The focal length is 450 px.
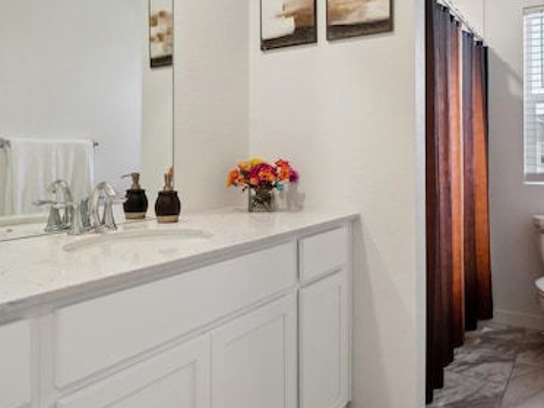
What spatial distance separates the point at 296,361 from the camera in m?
1.62

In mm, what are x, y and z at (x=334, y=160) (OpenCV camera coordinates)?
(279, -199, 1978)

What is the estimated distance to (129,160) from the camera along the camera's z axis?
1.75 meters

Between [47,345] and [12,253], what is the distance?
16.5 inches

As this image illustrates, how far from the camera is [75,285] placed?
93 centimetres

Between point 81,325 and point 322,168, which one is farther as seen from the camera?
point 322,168

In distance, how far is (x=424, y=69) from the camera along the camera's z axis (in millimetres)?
1949

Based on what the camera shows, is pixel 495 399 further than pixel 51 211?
Yes

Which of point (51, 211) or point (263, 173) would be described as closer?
point (51, 211)

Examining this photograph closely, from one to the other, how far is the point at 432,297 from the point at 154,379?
4.51ft

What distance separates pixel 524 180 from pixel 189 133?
230cm

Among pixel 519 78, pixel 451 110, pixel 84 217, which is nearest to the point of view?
pixel 84 217

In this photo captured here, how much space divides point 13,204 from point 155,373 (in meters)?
0.72

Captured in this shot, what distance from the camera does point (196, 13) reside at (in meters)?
1.92

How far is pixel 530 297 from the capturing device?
3021 mm

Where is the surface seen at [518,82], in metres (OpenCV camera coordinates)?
(1.69, -0.83, 2.90)

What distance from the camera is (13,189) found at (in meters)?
1.44

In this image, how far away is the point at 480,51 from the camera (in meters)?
2.86

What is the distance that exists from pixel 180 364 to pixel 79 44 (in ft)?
3.59

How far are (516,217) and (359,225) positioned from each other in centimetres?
169

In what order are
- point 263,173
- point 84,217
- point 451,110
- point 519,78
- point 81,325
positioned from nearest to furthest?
point 81,325
point 84,217
point 263,173
point 451,110
point 519,78

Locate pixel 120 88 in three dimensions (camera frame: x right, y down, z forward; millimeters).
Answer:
(-560, -436, 1698)

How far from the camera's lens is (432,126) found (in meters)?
1.99
